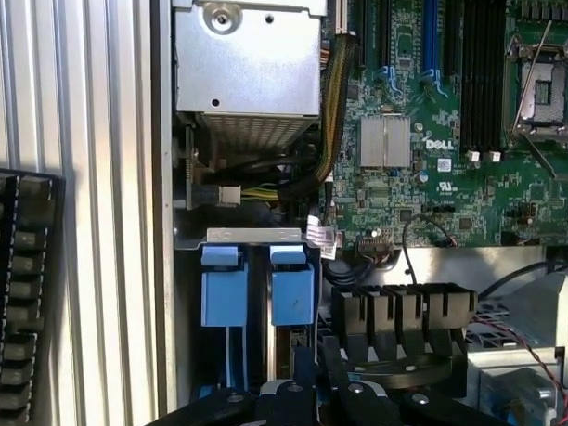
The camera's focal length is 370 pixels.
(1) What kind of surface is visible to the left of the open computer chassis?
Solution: A pale, ridged surface with lengthwise grooves is visible to the left of the chassis.
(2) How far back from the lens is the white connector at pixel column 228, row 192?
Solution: About 21.6 cm.
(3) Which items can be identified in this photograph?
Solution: The photograph shows an open computer chassis with a green circuit board, a silver metal box, bundled cables, blue plastic pieces, a black slotted plastic part, part of a black keyboard-like object and the dark gripper.
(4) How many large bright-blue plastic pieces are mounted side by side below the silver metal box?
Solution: There are two large bright-blue plastic pieces side by side.
